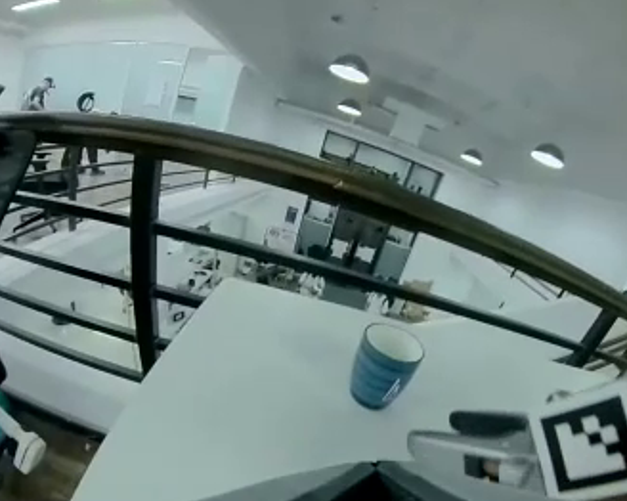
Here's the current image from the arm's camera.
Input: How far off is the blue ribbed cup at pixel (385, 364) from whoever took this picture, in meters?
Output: roughly 0.292m
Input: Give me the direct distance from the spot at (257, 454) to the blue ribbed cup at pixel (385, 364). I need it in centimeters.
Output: roughly 16.5cm
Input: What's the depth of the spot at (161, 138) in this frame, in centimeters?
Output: roughly 62.9cm
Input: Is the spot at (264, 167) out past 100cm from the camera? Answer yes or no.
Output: no
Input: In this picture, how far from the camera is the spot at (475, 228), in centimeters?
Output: roughly 60.9cm
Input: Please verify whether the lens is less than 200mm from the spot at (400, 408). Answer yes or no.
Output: no
